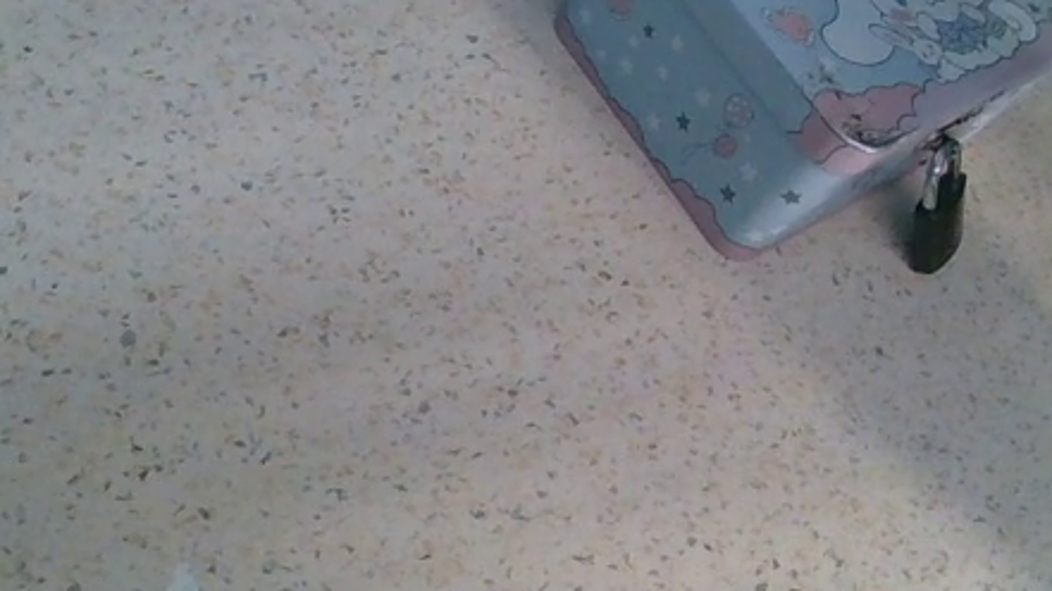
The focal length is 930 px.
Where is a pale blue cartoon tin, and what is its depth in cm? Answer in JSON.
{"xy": [800, 3], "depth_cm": 29.9}
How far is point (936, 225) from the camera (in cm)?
36.3
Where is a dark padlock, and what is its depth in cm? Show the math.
Pixel: (938, 218)
Endpoints: (929, 272), (955, 141)
Size in pixels = sqrt((955 - 929)^2 + (272 - 141)^2) = 134 px
Real size ≈ 5.2 cm
Distance = focal length * real size / size in pixels = 930 * 5.2 / 134 = 36.1 cm
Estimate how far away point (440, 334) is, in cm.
29.0
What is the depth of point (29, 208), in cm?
26.6
